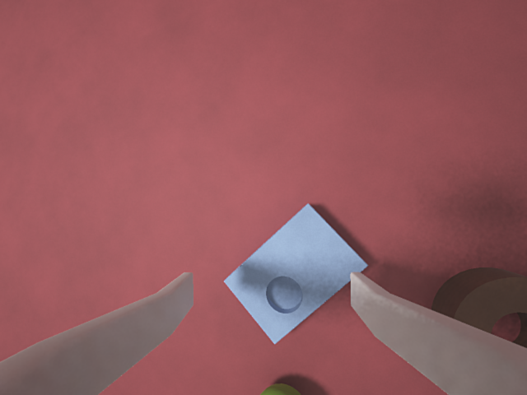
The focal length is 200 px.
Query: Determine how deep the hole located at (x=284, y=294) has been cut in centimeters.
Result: Approximately 0.6 centimeters.
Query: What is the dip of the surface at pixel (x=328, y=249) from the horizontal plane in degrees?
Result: Approximately 0°.
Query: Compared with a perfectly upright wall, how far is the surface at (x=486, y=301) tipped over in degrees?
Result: Approximately 90°.
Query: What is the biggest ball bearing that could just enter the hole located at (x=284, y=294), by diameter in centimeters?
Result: Approximately 2.5 centimeters.
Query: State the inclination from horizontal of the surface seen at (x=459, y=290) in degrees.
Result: Approximately 90°.
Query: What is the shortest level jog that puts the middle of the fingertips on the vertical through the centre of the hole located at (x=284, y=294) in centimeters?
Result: Approximately 1.6 centimeters.
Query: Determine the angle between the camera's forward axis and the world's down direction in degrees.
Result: Approximately 10°.
